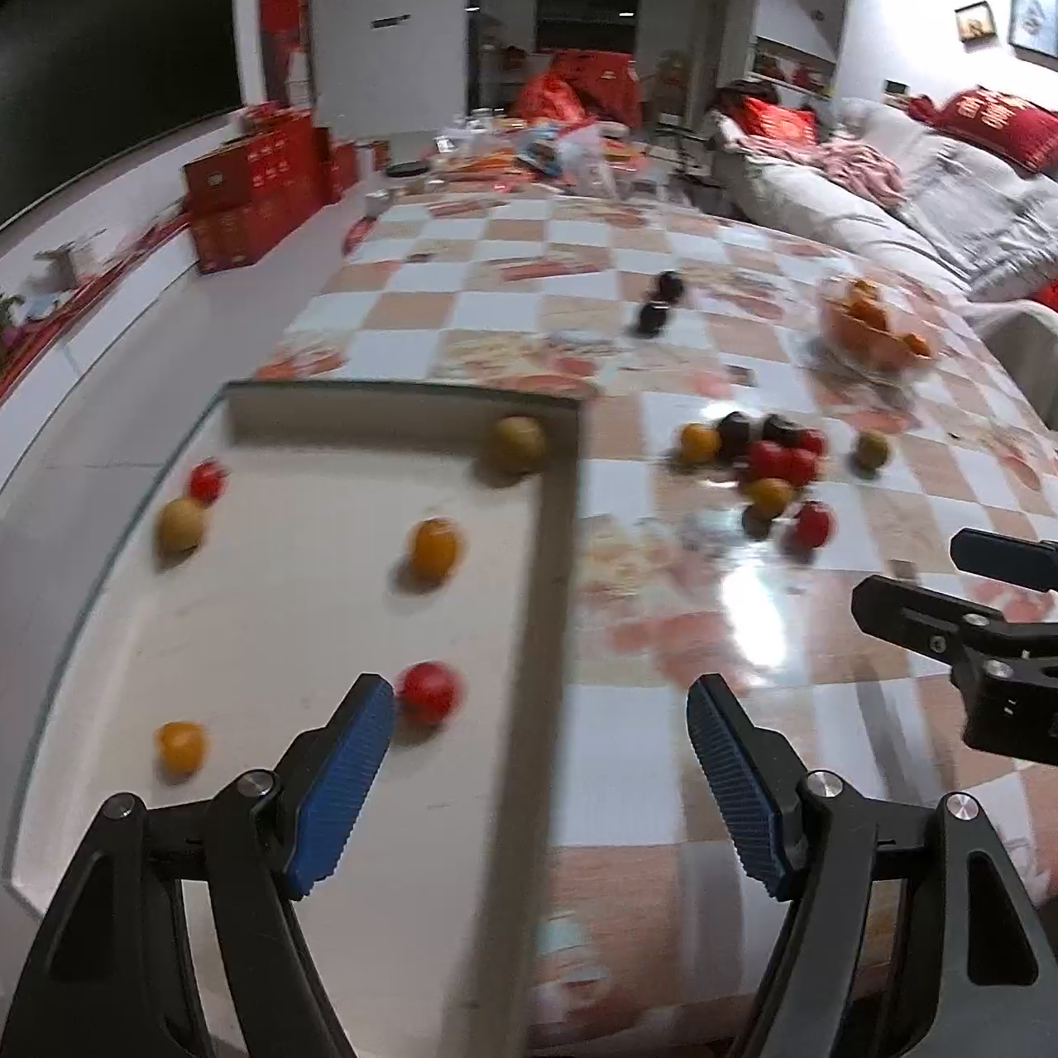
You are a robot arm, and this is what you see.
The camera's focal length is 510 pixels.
Prompt: Which side edge of the image is the yellow fruit at 179,529 not nearer to than the red cherry tomato at 432,690, left or right? Format: JSON
Response: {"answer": "right"}

Prompt: If the hand sits mid-frame, which side of it, left or right, has more room to spare because of the yellow fruit at 179,529? Format: JSON
Response: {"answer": "right"}

Prompt: In a top-to-bottom list of what's in the photo, would the yellow fruit at 179,529 be placed after the red cherry tomato at 432,690? Format: JSON
Response: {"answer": "no"}

